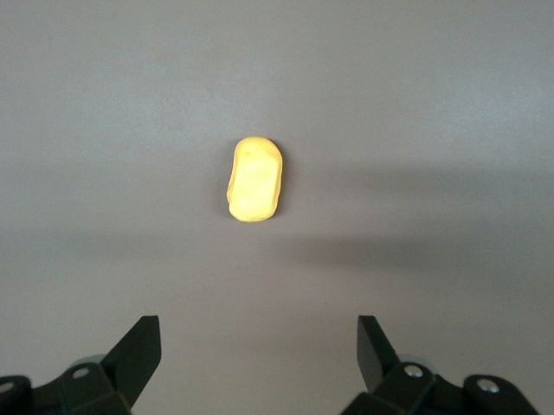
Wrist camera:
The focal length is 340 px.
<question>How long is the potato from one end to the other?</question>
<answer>Around 3.5 inches, longest side.</answer>
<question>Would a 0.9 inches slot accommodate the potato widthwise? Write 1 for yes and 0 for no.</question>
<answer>0</answer>
